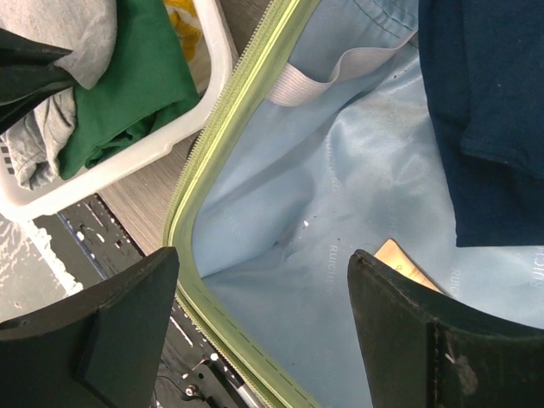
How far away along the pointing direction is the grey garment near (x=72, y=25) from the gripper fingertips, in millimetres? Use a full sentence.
The grey garment near (x=72, y=25) lies ahead of the gripper tips, along the gripper axis, by 169 mm.
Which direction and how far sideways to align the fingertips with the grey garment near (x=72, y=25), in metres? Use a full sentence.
For the fingers to line up with the grey garment near (x=72, y=25), the hand should shift 0.125 m to the left.
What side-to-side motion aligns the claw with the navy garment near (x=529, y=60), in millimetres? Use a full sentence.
The horizontal offset in the image from the tool tip to the navy garment near (x=529, y=60) is 136 mm to the right.
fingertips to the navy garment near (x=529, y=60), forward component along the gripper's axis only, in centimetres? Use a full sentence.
Looking down the gripper's axis, the fingertips are behind the navy garment near (x=529, y=60) by 9.7 cm.
